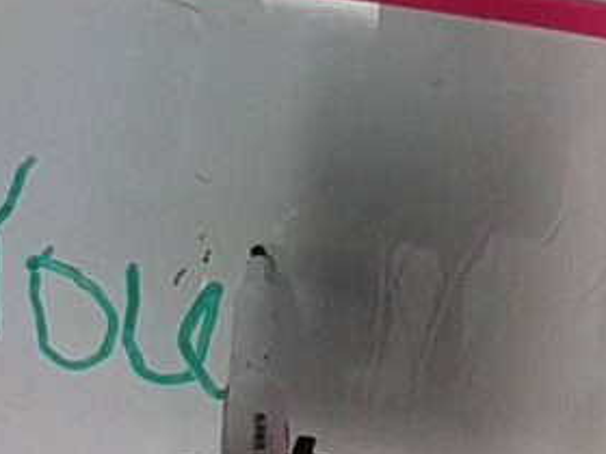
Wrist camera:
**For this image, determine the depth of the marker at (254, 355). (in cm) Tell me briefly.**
Along the camera's viewing axis, the marker at (254, 355) is 11.7 cm out.

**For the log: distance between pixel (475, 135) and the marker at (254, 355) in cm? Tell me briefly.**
The vector from pixel (475, 135) to the marker at (254, 355) has a length of 5.6 cm.

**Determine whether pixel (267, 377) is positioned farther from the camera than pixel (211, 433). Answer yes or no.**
No.

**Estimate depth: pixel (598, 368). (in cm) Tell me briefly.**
Along the camera's viewing axis, pixel (598, 368) is 15.0 cm out.

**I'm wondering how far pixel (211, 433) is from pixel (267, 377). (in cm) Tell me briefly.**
In the real scene, pixel (267, 377) and pixel (211, 433) are separated by 6.7 cm, point to point.

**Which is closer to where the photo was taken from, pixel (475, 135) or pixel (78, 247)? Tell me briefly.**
For pixel (475, 135) versus pixel (78, 247), closer to the camera is pixel (475, 135).

